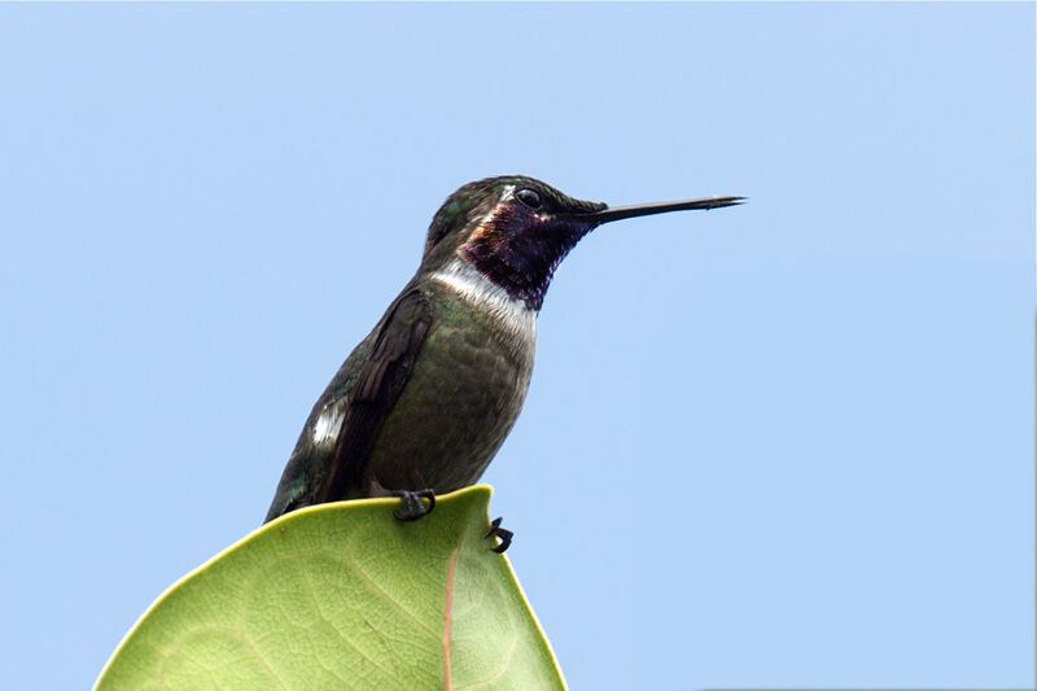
- Kindly provide the distance between the surface at (424, 419) and the hummingbird near (449, 350). Report lengths in centimeters. Return JSON.
- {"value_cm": 0.7}
- depth from camera for the hummingbird
Report lengths in centimeters. Return JSON.
- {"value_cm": 17.5}
- how far the surface at (481, 337) from the surface at (510, 231)
Report lengths in centimeters. Return JSON.
- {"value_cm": 1.6}
- Find the distance between the surface at (424, 419) and the camera. Report lengths in centimeters. Return JSON.
- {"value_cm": 17.2}
- Depth of the surface at (510, 231) from the viewer, in centimeters? Return JSON.
- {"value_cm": 18.7}
- Is the surface at (379, 411) at less than 40 cm from the camera? Return JSON.
- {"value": true}
